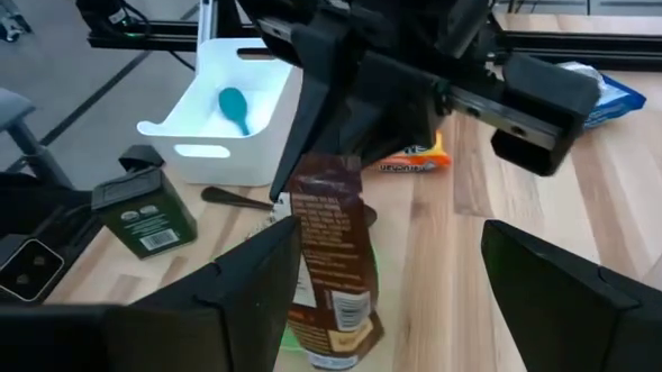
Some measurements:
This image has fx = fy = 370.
Needed: the hand-frame displacement taking the fingertips to the packet located at (331, 247).
1) left: 2.2cm, up: 2.5cm and forward: 3.3cm
2) right: 2.2cm, down: 2.5cm and forward: 3.3cm
3) left: 2.2cm, down: 2.5cm and forward: 3.3cm
4) right: 2.2cm, up: 2.5cm and forward: 3.3cm
-> 3)
